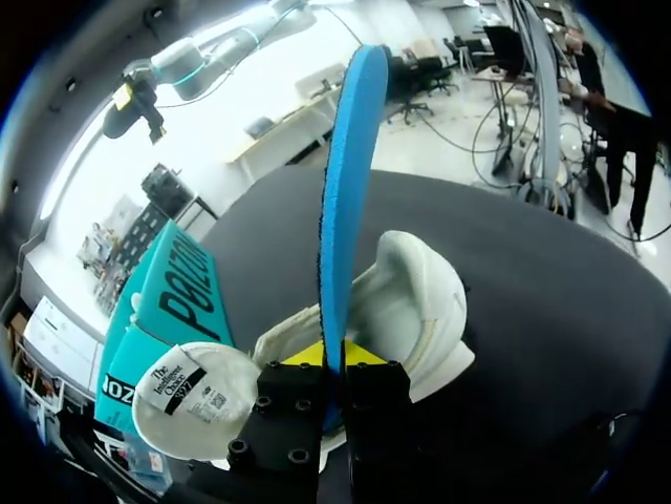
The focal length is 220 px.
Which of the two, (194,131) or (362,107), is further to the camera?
(194,131)

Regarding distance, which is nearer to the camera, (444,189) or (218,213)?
(444,189)

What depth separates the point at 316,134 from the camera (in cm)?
296.0

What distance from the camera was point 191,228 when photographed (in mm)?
2490

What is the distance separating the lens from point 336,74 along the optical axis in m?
2.608

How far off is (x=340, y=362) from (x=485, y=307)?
15.0cm

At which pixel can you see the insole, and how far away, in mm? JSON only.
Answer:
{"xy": [346, 179], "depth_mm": 74}

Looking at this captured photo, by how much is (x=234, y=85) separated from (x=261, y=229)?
291.2cm

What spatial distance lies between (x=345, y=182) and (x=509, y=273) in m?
0.196

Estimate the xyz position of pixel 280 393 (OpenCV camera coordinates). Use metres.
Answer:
(-0.022, 0.052, 0.071)

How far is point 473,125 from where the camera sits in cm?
173.0

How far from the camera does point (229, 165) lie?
241.6 cm

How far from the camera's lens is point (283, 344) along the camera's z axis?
0.419ft

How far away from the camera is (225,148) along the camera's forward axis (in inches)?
90.72

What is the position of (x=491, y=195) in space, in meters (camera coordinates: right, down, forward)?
(0.205, -0.083, 0.234)

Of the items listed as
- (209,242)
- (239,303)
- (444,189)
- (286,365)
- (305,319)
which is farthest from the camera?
(209,242)

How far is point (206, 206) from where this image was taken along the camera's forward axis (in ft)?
7.686

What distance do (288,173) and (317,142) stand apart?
2829 mm
